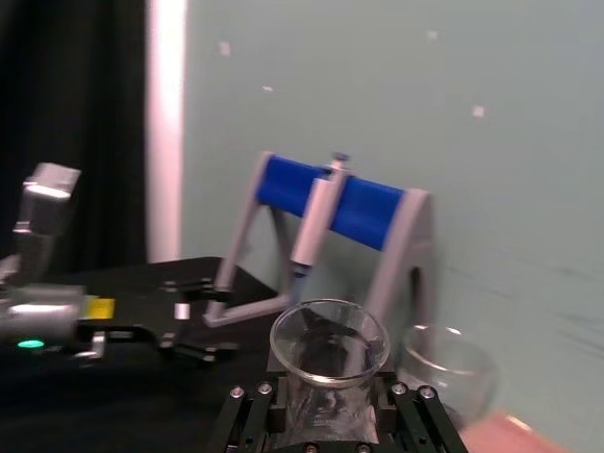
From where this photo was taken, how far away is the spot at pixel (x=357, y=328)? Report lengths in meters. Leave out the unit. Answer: 0.170
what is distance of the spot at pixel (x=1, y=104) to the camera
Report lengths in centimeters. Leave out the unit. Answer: 86.0
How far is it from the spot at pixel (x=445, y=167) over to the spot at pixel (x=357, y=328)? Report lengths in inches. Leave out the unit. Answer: 14.4
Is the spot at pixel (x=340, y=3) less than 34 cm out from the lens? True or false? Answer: False
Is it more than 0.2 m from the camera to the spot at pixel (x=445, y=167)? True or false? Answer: True
